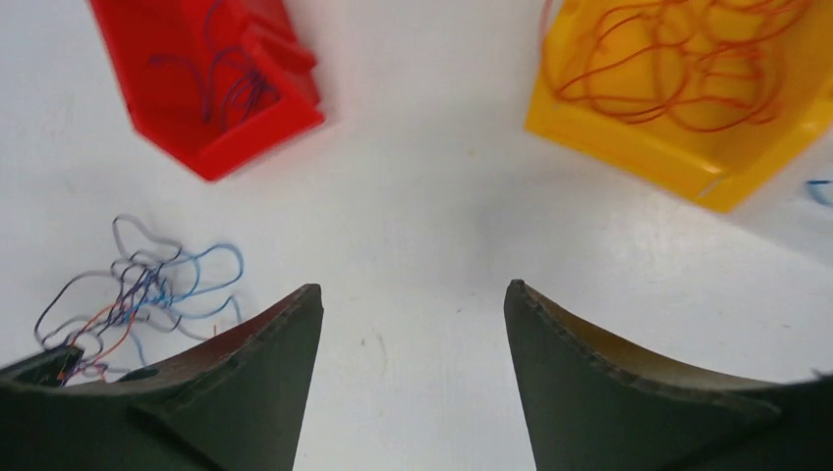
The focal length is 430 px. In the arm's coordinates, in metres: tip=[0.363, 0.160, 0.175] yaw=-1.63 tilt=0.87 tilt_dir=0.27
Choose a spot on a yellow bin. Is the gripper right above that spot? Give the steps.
Yellow bin: pixel (703, 161)
Where the gripper would land: (497, 248)
Gap right in the image ≈ 0.113 m
Gap up in the image ≈ 0.053 m
Image right, in the arm's axes = (cos(yaw), sin(yaw)) = (cos(-1.63), sin(-1.63)) = (-0.059, -0.998)
Image up, in the arm's axes = (-sin(yaw), cos(yaw)) = (0.998, -0.059)
Move = gap right * image right + gap up * image up = 0.113 * (-0.059, -0.998) + 0.053 * (0.998, -0.059) = (0.046, -0.116) m
Target = tip + move = (0.363, 0.160) + (0.046, -0.116) = (0.409, 0.044) m
Distance to move = sqrt(0.046^2 + (-0.116)^2) = 0.125 m
Lined up (within 0.02 m)? 0.125 >= 0.02, so no
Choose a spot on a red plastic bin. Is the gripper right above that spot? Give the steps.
Red plastic bin: pixel (151, 28)
Where the gripper would land: (497, 248)
Gap right in the image ≈ -0.264 m
Gap up in the image ≈ 0.170 m
Image right, in the arm's axes = (cos(yaw), sin(yaw)) = (cos(-1.63), sin(-1.63)) = (-0.059, -0.998)
Image up, in the arm's axes = (-sin(yaw), cos(yaw)) = (0.998, -0.059)
Move = gap right * image right + gap up * image up = -0.264 * (-0.059, -0.998) + 0.170 * (0.998, -0.059) = (0.185, 0.253) m
Target = tip + move = (0.363, 0.160) + (0.185, 0.253) = (0.548, 0.413) m
Distance to move = sqrt(0.185^2 + 0.253^2) = 0.313 m
Lined up (within 0.02 m)? 0.313 >= 0.02, so no
